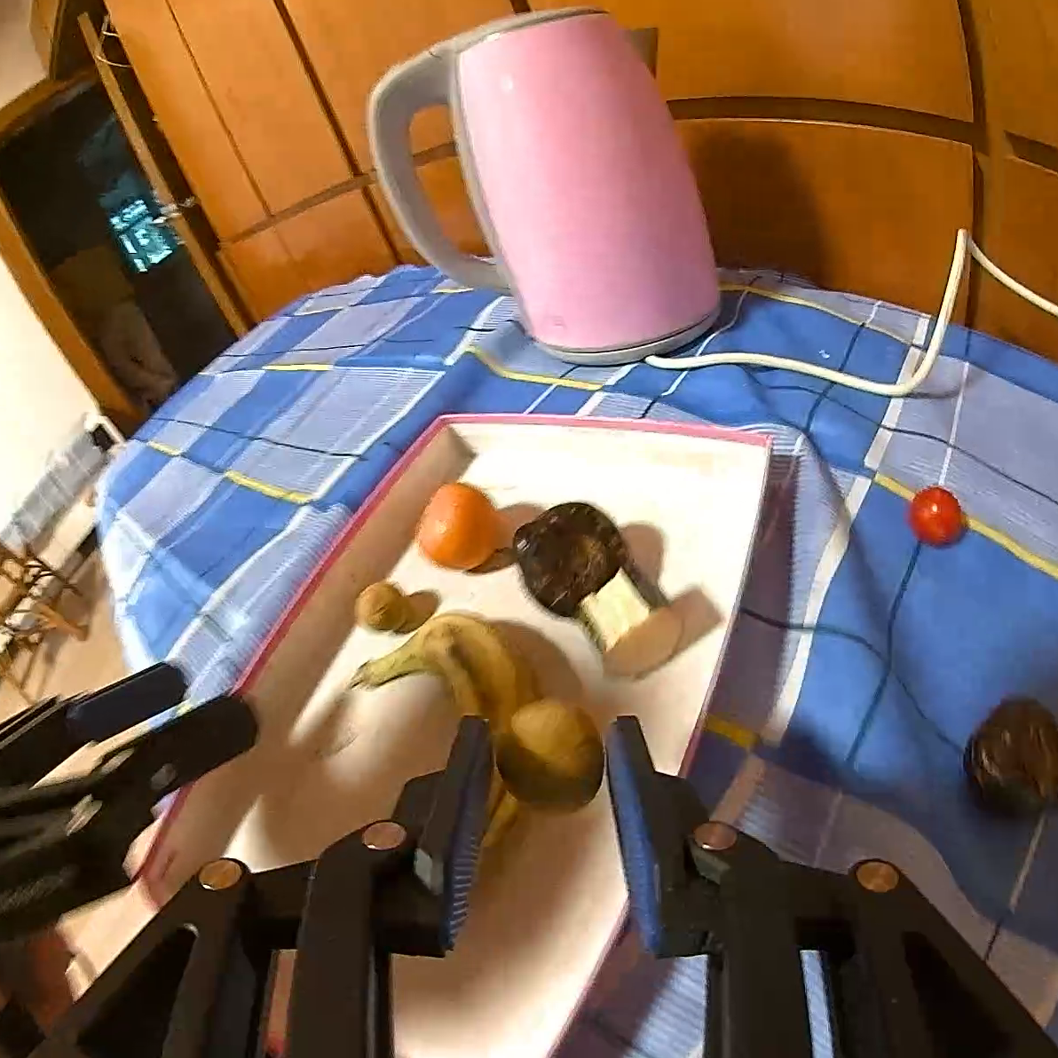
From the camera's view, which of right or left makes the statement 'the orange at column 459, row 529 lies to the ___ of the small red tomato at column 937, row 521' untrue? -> right
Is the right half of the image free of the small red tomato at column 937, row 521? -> no
